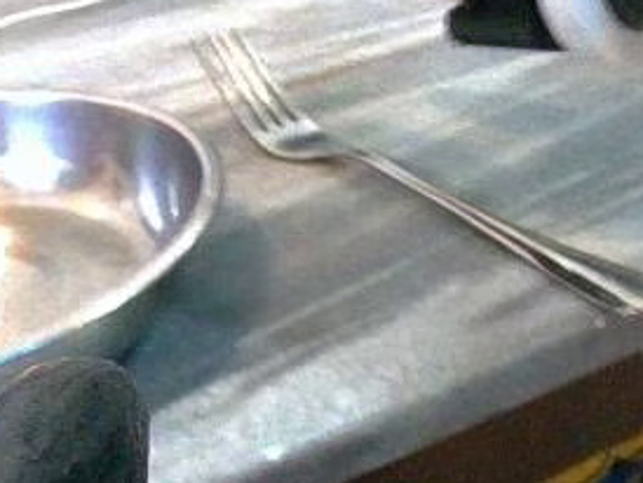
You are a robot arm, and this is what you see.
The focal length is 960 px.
Between the spot at (376, 167) and the spot at (64, 390), the one closer to the camera is the spot at (64, 390).
In this photo, of the spot at (447, 186) and the spot at (64, 284), the more distant one is the spot at (447, 186).
Relative to the camera, the spot at (111, 123) sits at a depth of 287 millimeters.
The image puts the spot at (508, 141) at a depth of 326 millimeters.
A string stretched from the spot at (447, 186) to the spot at (508, 141) would measure 39 millimeters.
Measured in 3D, the distance from the spot at (376, 167) to the spot at (64, 390) is 232 millimeters.
The range from the camera to the spot at (17, 155) is 291 millimeters.
